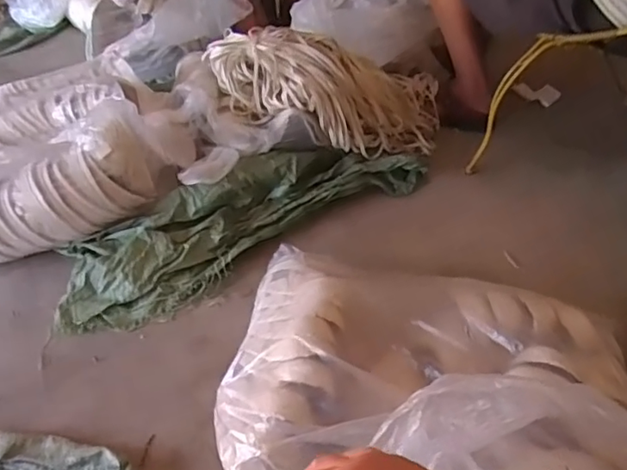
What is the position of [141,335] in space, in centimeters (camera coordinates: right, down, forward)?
(-28.7, 16.7, 93.8)

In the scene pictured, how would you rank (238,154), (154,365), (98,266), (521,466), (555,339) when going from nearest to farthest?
1. (521,466)
2. (555,339)
3. (154,365)
4. (98,266)
5. (238,154)

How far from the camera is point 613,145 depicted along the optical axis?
59.90 inches

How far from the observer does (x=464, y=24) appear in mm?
1258

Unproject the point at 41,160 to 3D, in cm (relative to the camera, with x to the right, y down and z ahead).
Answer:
(-48.7, -13.4, 101.0)

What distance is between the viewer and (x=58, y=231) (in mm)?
1019

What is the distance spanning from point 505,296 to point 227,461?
413mm

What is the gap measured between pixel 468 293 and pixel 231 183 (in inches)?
21.25

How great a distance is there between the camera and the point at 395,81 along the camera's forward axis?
53.33 inches

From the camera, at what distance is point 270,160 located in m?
1.139

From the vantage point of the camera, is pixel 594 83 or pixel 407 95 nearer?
pixel 407 95

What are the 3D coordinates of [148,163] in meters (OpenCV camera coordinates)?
(-0.321, -0.140, 1.095)

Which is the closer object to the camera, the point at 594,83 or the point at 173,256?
the point at 173,256

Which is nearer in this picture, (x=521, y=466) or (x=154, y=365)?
(x=521, y=466)

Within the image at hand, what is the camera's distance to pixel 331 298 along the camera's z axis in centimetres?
73.5

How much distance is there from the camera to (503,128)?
62.22 inches

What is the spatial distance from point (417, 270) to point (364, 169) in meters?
0.243

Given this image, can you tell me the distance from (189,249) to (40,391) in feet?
1.086

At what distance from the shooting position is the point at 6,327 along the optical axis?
979 mm

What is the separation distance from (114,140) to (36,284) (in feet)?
1.026

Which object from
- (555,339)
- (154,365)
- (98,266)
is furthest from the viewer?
(98,266)

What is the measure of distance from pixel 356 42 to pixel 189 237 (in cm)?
69.4

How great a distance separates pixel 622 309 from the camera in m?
0.934
